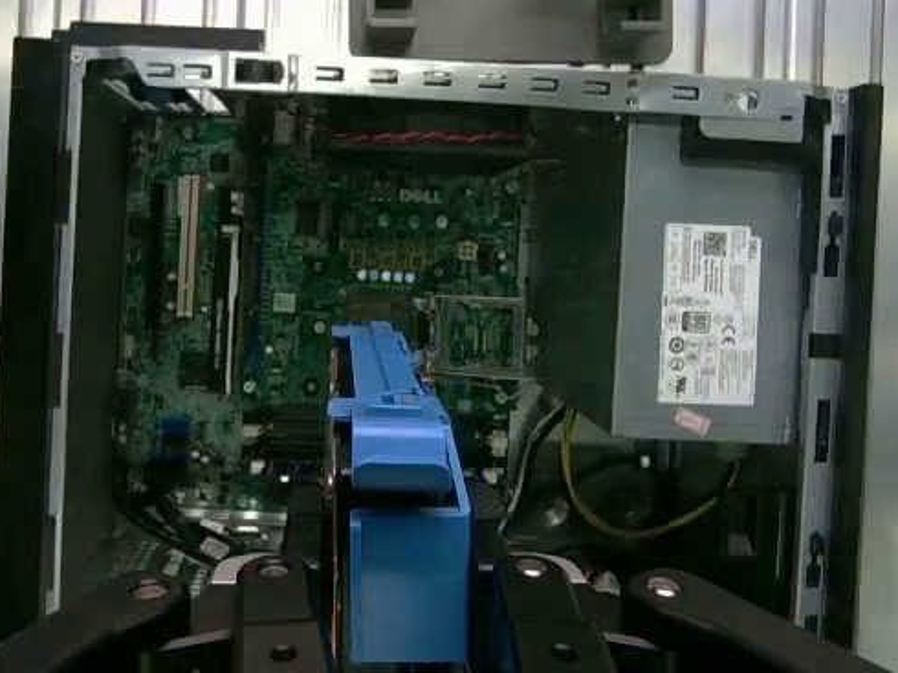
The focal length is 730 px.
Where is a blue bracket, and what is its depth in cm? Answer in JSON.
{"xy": [409, 518], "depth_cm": 12.7}
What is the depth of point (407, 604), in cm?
12.5
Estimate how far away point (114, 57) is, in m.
0.296
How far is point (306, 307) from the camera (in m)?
0.452
